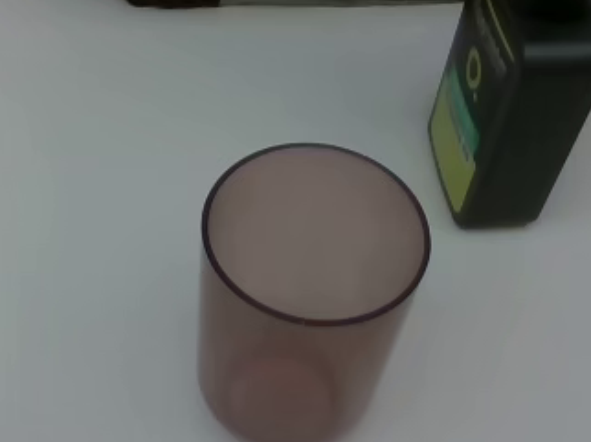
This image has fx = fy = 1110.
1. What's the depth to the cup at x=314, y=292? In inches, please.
15.8 inches.
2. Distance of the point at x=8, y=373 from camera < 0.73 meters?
Yep.
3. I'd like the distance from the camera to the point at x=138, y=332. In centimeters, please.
42.9 centimeters.
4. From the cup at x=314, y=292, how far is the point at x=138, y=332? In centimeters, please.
7.5 centimeters.
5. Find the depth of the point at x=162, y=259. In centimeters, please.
45.4 centimeters.
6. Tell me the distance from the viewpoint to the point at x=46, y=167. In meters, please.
0.481 meters.
